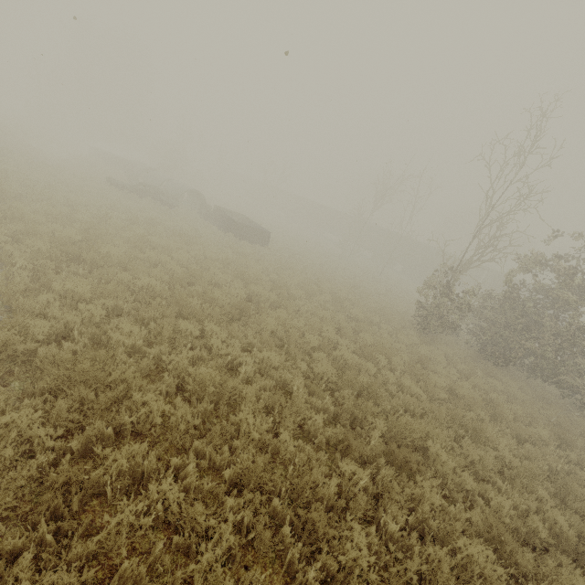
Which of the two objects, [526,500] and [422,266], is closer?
[526,500]

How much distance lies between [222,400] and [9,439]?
288cm

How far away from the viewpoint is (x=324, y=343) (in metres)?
8.85

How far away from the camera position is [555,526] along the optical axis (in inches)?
213

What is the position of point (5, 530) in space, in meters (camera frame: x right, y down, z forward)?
(-2.84, 2.35, 2.89)

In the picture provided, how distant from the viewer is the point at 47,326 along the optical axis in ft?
16.5

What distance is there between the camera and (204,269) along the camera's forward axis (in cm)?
1218

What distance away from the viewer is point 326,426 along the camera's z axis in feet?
20.4

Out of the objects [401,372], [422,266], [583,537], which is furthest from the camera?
[422,266]

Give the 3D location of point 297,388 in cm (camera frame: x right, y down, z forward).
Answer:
(11, 216, 656)

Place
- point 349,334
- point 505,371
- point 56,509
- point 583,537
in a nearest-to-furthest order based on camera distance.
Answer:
point 56,509, point 583,537, point 349,334, point 505,371

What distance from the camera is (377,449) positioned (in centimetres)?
557

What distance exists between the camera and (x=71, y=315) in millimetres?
5660

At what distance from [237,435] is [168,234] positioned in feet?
41.6

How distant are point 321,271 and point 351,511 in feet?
51.0

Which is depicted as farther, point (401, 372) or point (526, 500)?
point (401, 372)

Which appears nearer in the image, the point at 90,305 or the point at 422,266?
the point at 90,305

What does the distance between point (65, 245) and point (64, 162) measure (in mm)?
19651

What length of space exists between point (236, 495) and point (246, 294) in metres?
7.61

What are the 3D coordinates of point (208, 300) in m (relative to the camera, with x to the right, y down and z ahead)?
(-2.60, 0.24, 9.08)

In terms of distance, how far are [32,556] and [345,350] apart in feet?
26.1
